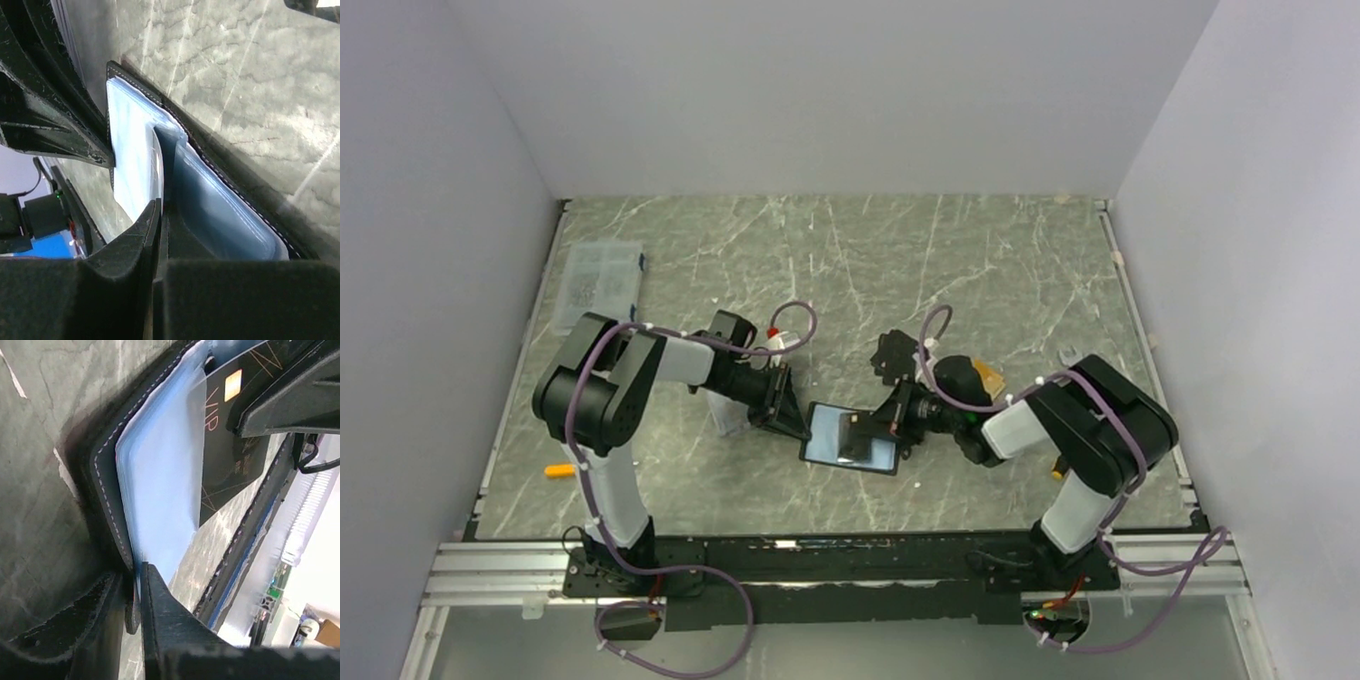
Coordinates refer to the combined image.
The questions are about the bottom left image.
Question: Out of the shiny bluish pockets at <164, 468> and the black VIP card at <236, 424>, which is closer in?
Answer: the shiny bluish pockets

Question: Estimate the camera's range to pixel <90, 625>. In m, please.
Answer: roughly 0.083m

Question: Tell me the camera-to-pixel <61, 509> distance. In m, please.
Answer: roughly 0.108m

